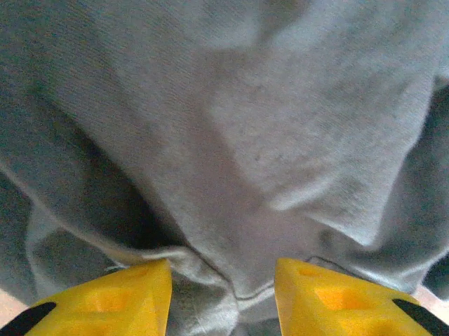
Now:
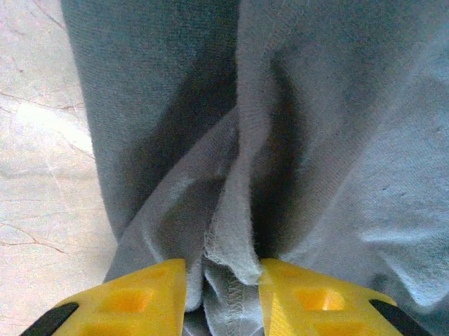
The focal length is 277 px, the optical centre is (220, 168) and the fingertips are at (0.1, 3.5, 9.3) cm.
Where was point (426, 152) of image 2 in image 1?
[268, 112]
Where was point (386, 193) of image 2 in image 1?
[263, 162]
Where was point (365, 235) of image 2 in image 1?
[274, 206]
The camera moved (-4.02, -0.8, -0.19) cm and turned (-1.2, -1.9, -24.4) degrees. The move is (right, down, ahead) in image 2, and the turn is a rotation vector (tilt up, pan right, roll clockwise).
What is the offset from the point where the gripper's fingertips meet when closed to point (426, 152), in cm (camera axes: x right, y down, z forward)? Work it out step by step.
Match in image 1: (268, 112)
Lens distortion: small
Without the rotation = (268, 112) rotated by (1.2, 1.9, 24.4) degrees = (298, 133)
Parallax in x = 298 - 426 = -128 px
Pixels from centre = 298 - 220 = 78 px
Depth = (focal length * move right - pixels from centre * move ahead) / parallax = (277 * (-4.02) - 78 * (-0.19)) / (-128) = (-1113.54 - (-14.82)) / (-128) = -1098.72 / (-128) = 8.6 cm
Right of the camera = (x - centre x) * depth / focal length = (426 - 220) * 8.6 / 277 = 6.4 cm
Down from the camera = (y - centre y) * depth / focal length = (152 - 168) * 8.6 / 277 = -0.5 cm
Offset = (right, down, depth) - fingertips = (6.4, -0.5, 8.6) - (0.1, 3.5, 9.3) = (6.3, -4.0, -0.7) cm
Would the fingertips close on that exact spot? no
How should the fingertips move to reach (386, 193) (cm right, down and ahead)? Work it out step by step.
Match in image 1: (263, 162)
Lens distortion: small
Without the rotation = (263, 162) rotated by (1.2, 1.9, 24.4) degrees = (272, 177)
Parallax in x = 272 - 386 = -114 px
Pixels from centre = 272 - 220 = 52 px
Depth = (focal length * move right - pixels from centre * move ahead) / parallax = (277 * (-4.02) - 52 * (-0.19)) / (-114) = (-1113.54 - (-9.88)) / (-114) = -1103.66 / (-114) = 9.7 cm
Right of the camera = (x - centre x) * depth / focal length = (386 - 220) * 9.7 / 277 = 5.8 cm
Down from the camera = (y - centre y) * depth / focal length = (193 - 168) * 9.7 / 277 = 0.9 cm
Offset = (right, down, depth) - fingertips = (5.8, 0.9, 9.7) - (0.1, 3.5, 9.3) = (5.7, -2.6, 0.4) cm
Would the fingertips close on that exact spot? no
